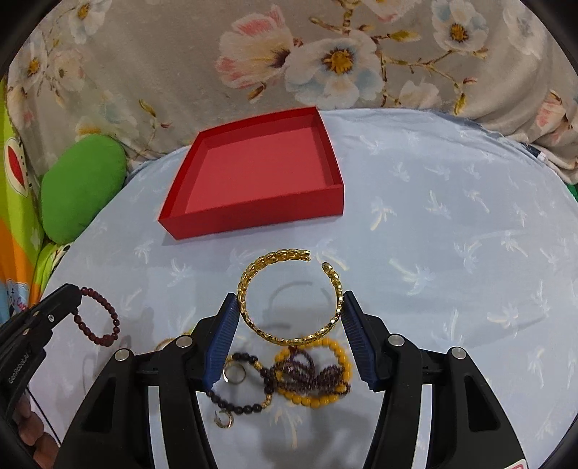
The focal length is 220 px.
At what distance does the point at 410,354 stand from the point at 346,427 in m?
0.117

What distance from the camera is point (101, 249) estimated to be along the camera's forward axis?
321 millimetres

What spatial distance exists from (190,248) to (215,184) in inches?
5.11

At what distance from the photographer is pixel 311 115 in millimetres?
380

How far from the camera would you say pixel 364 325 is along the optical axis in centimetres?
8.6

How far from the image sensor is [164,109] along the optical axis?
1.405 feet

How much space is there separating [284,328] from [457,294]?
0.174 metres

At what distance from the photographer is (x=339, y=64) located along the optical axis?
0.358 metres

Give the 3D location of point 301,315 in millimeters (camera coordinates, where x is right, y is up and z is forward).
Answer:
(10, -66, 196)

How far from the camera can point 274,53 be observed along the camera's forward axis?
340mm

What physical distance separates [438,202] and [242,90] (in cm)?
46.1

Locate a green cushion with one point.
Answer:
[83, 188]

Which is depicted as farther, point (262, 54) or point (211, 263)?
point (262, 54)

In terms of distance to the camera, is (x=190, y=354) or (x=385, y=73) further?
(x=385, y=73)

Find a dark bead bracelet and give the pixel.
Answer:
(238,410)

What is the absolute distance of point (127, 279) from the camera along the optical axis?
0.855 feet

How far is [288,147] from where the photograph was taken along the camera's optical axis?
37.7 cm

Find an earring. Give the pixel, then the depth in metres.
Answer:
(224, 420), 0.139 metres

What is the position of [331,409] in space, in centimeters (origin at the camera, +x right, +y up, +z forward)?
(3.2, -13.0, 13.7)

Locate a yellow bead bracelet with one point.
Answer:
(314, 400)

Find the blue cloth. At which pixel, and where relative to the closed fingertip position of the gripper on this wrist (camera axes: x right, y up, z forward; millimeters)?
[452,217], offset (211, 70, 107)

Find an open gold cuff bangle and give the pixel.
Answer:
(246, 285)

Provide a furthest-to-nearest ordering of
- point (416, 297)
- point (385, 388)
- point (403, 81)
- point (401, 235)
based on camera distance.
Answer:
1. point (403, 81)
2. point (401, 235)
3. point (416, 297)
4. point (385, 388)
